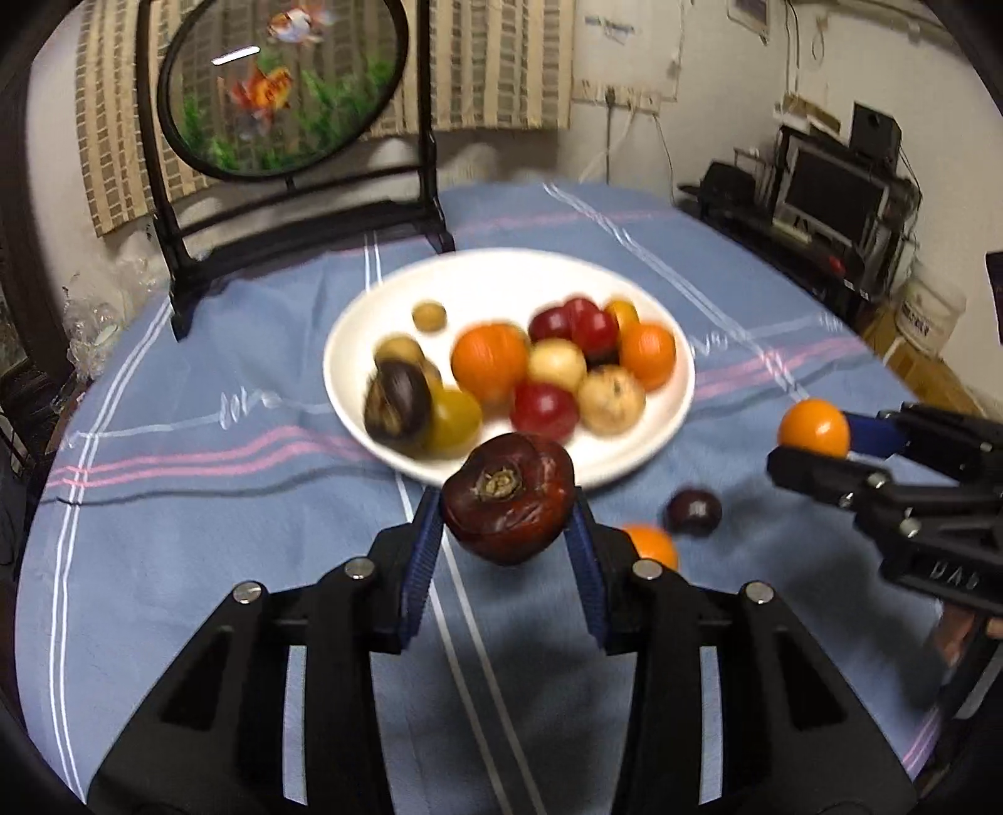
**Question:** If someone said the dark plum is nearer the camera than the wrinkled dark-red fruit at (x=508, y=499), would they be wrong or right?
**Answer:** wrong

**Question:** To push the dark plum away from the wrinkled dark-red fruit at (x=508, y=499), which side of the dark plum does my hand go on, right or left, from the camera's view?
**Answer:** left

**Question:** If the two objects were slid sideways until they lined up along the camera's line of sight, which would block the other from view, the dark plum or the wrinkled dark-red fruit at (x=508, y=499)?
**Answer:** the wrinkled dark-red fruit

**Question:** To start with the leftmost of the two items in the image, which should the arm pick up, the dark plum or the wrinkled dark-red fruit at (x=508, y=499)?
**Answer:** the wrinkled dark-red fruit

